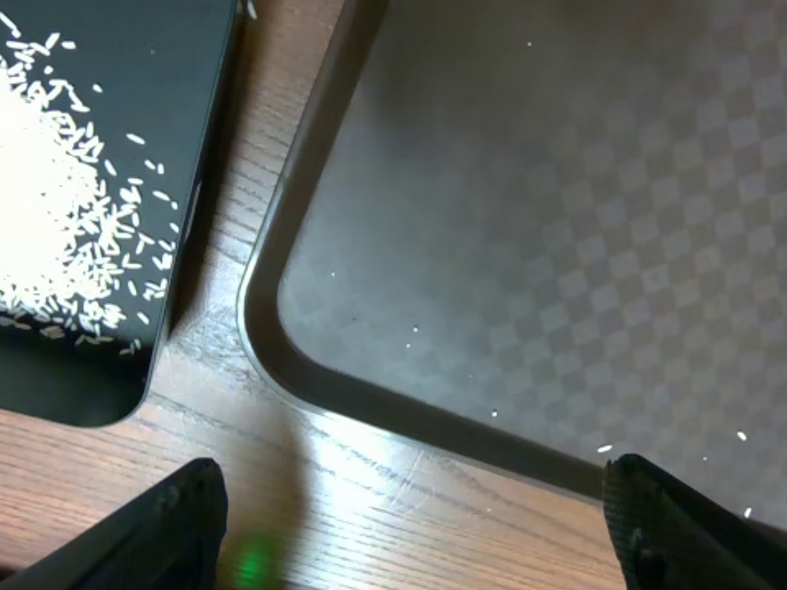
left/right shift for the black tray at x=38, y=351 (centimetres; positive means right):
-16.5
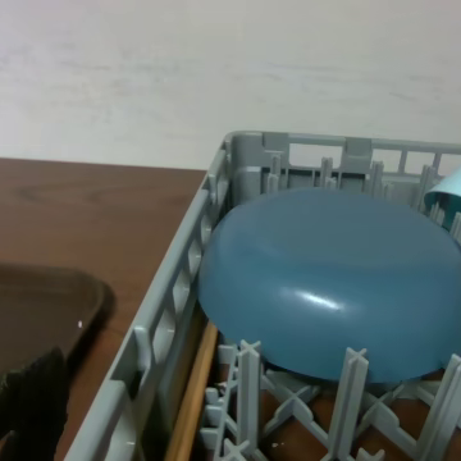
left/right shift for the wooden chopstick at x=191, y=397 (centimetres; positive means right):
-5.7
